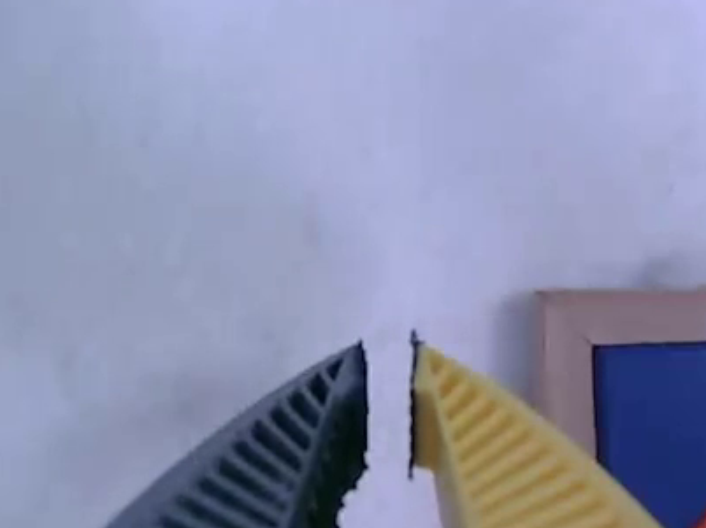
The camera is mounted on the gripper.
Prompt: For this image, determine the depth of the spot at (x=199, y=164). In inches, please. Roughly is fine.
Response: 6

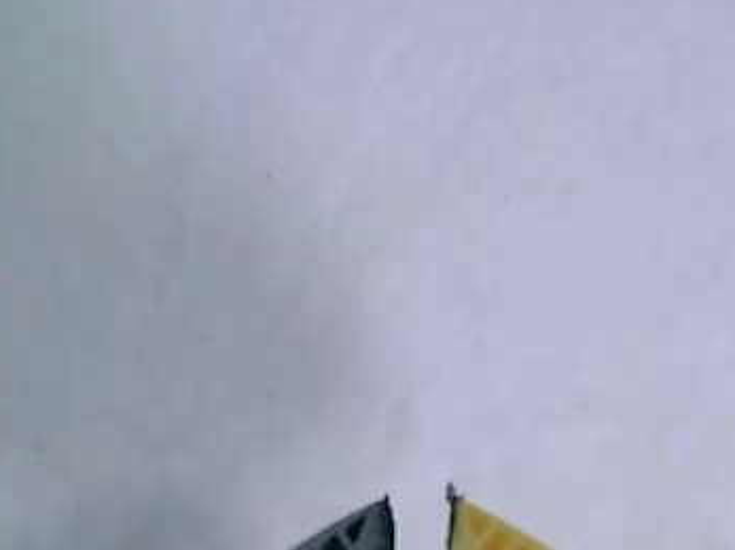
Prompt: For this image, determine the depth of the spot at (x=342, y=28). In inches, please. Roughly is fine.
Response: 6

